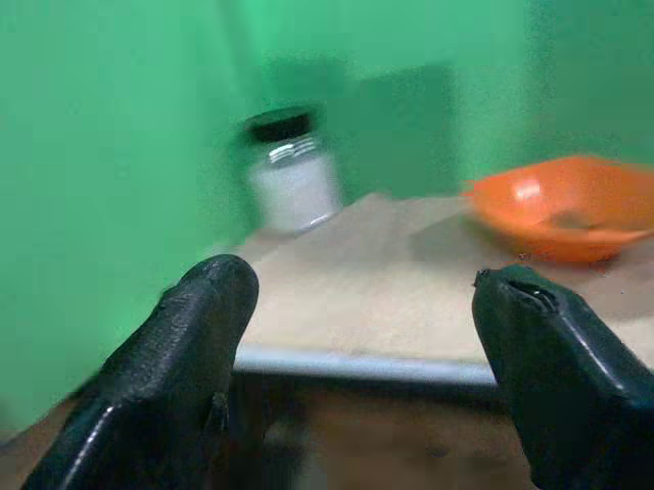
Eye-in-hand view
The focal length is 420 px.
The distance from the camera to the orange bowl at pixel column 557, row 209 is 45.2 cm.
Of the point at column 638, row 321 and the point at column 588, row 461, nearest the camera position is the point at column 588, row 461.
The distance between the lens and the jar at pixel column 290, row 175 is 52.1 cm.
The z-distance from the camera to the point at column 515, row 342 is 8.1 cm.
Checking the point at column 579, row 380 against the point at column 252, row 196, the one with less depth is the point at column 579, row 380.
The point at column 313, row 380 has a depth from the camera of 34.6 cm.
